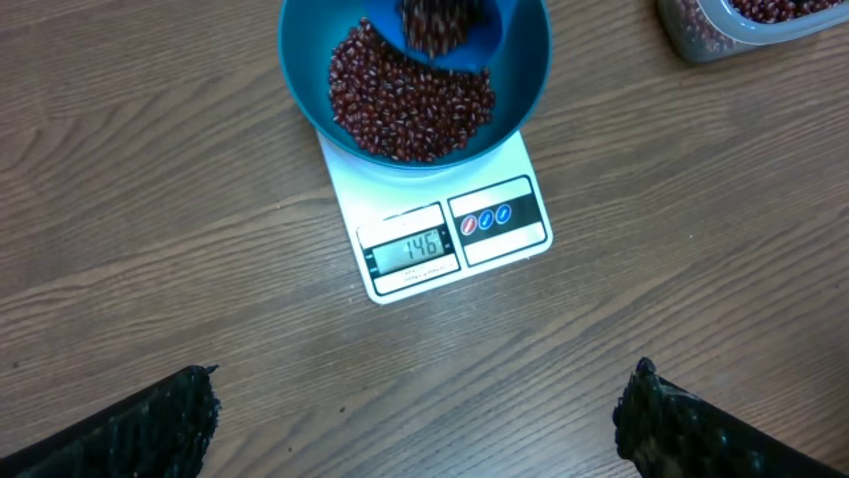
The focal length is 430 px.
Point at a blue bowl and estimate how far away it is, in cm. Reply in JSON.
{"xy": [316, 20], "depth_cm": 29.1}
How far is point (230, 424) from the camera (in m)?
0.33
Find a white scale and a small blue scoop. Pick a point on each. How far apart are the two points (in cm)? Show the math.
White scale: at (446, 223), depth ≈ 33.6 cm
Small blue scoop: at (467, 59), depth ≈ 31.7 cm
Gap in the image plane ≈ 12.2 cm
Depth gap = 33.6 − 31.7 = 1.9 cm
Distance = √(gap in the image plane² + depth gap²) = √(12.2² + 1.9²) = 12.3 cm
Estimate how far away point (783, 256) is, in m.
0.37
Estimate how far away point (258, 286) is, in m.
0.34
